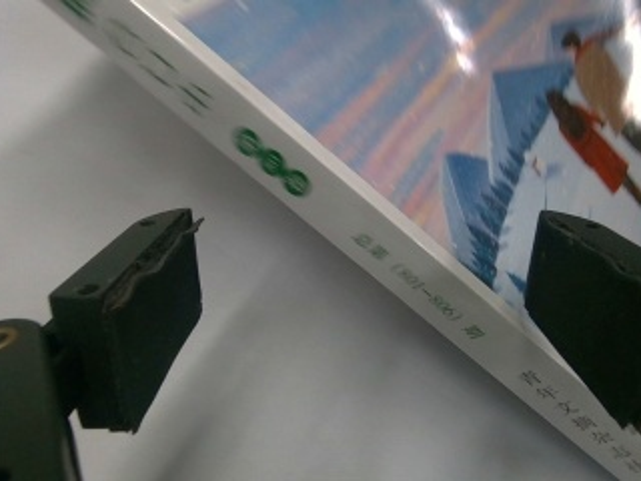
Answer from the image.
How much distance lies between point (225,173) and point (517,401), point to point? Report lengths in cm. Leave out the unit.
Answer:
12.5
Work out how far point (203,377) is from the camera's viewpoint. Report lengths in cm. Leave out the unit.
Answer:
12.3
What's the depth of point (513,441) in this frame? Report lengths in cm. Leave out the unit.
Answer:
12.9
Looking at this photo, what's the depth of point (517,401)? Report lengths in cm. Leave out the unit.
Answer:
13.5
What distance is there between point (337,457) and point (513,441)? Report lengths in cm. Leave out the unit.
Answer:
5.5
